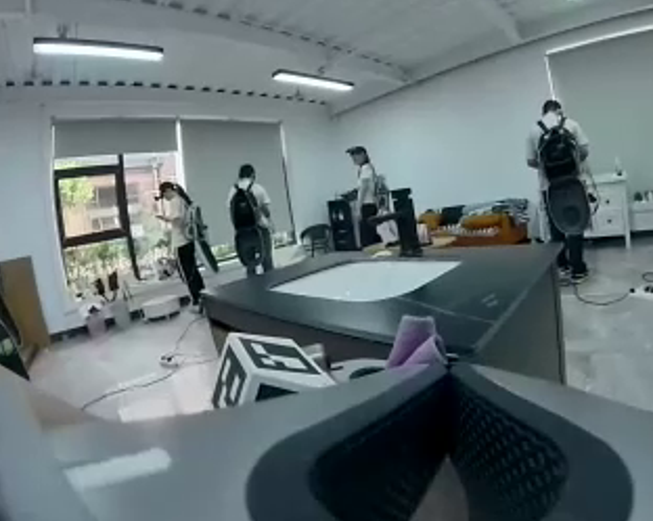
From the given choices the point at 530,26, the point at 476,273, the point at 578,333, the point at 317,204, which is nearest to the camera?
the point at 476,273

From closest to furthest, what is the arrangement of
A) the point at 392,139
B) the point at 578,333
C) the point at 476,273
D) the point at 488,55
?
1. the point at 476,273
2. the point at 578,333
3. the point at 488,55
4. the point at 392,139

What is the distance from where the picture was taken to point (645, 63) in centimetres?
191.1

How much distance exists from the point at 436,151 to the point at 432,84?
1.062 meters

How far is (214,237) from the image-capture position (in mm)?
5078

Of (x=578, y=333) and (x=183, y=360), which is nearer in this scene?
(x=578, y=333)

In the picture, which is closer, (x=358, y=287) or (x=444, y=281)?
(x=444, y=281)

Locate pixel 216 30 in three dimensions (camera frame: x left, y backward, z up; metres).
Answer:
(1.227, -2.727, 2.114)

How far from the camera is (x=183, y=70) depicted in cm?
381.1

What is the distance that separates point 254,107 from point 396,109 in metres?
2.352

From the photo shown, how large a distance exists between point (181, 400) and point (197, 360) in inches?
22.90

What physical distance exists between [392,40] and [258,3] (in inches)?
68.48

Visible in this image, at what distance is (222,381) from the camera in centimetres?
26.6

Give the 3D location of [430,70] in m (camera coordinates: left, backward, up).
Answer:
(-1.350, -3.950, 2.800)

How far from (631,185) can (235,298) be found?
13.798 ft

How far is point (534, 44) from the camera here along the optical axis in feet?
9.389

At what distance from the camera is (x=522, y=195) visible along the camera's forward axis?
140.51 inches

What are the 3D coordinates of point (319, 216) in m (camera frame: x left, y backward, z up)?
(0.150, -5.984, 0.801)

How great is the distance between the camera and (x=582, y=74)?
254.3 cm

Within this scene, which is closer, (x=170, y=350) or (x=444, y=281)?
(x=444, y=281)

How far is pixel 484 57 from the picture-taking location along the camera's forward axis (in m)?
3.427

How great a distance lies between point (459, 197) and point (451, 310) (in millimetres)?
4406

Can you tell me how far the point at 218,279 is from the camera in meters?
4.747
